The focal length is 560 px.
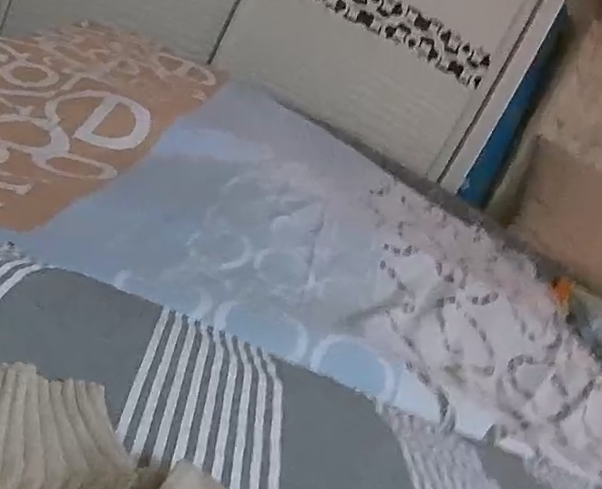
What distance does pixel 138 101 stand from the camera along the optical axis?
1163 mm

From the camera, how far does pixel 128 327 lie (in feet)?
1.064

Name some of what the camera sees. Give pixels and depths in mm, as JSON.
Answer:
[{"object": "tan cloth", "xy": [12, 139], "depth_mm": 948}]

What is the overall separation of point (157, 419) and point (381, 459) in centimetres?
14.2

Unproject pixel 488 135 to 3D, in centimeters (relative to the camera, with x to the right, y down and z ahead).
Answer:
(76.2, -46.8, 218.9)

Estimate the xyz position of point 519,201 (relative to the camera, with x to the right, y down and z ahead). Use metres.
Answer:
(0.920, -0.212, 2.259)

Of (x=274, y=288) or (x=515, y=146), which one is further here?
(x=515, y=146)

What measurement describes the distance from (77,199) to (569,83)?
2.144 m

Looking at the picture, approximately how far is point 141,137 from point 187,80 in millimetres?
482

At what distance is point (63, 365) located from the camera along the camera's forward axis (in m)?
0.265

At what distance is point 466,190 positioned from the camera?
2387mm

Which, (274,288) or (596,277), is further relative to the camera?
(596,277)

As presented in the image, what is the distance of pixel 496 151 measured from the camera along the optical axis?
92.13 inches

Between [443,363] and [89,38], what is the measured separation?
125.1cm

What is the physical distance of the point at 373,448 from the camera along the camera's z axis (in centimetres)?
32.9

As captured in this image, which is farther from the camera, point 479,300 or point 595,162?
point 595,162

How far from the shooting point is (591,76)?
7.091 feet

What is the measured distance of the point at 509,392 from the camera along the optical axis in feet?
2.973
